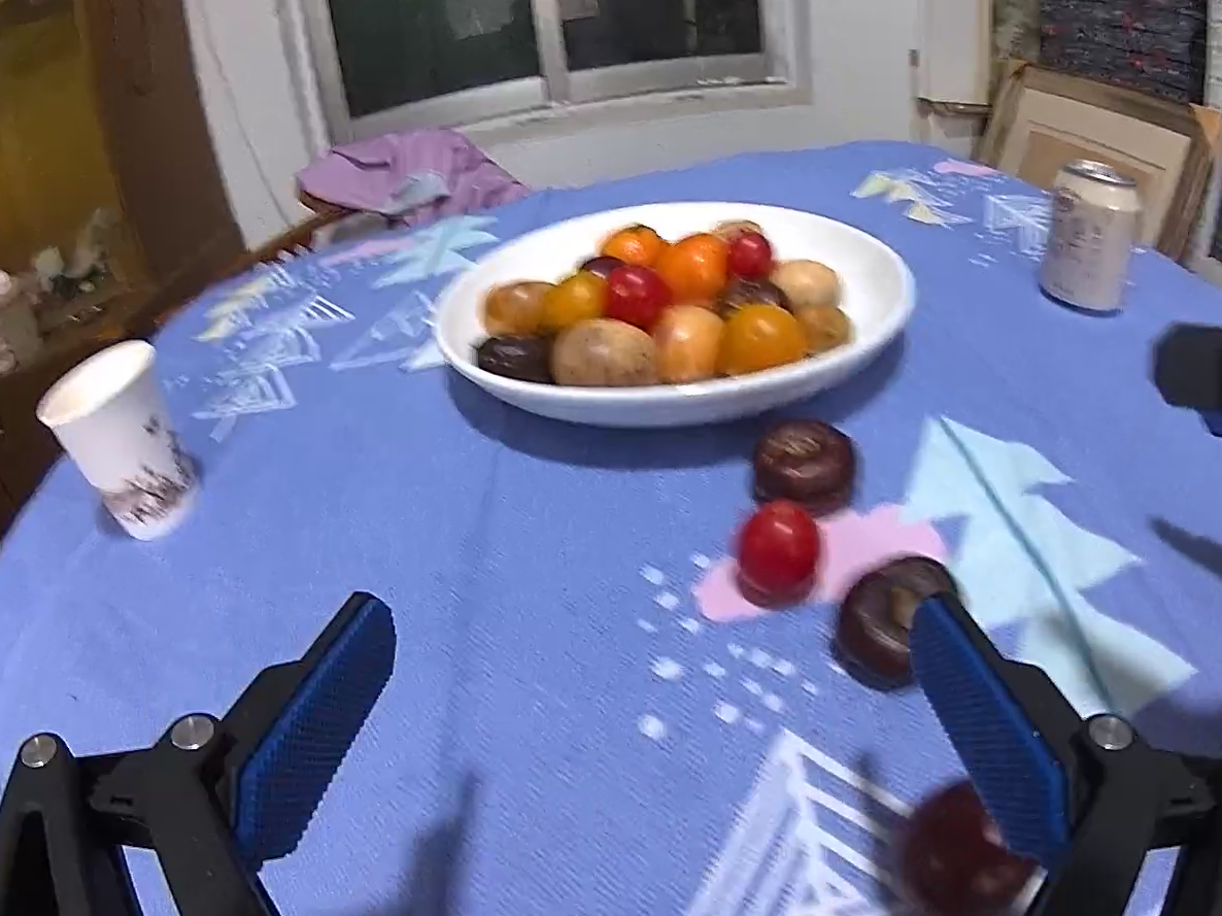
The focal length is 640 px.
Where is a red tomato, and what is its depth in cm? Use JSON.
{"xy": [777, 549], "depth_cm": 18.9}
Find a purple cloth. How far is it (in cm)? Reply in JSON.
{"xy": [398, 172], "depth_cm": 101.6}
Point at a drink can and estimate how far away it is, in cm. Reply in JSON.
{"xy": [1087, 234], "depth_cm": 30.8}
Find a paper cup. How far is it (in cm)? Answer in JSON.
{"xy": [119, 440], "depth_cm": 22.2}
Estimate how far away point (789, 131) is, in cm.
137.1
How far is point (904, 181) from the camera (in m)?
0.525
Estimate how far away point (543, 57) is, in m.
1.279
